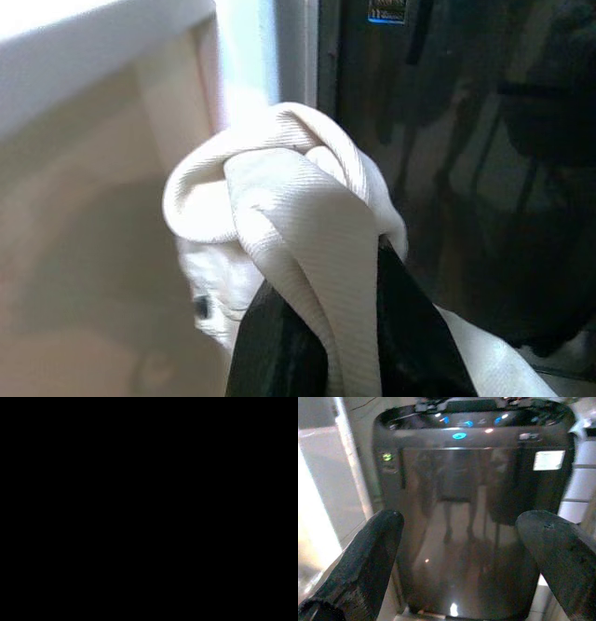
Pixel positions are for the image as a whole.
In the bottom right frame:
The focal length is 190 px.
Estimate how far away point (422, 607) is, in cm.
83.5
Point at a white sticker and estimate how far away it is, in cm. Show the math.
Location: (549, 460)
Endpoints: (534, 460), (563, 459)
Size in pixels = √((563 − 534)² + (460 − 459)²) = 29 px
Physical size ≈ 6.6 cm
Distance from the camera = focal length × physical size ÷ size in pixels = 190 × 6.6 ÷ 29 = 43.2 cm
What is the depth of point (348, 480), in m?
0.525
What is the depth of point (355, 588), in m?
0.057
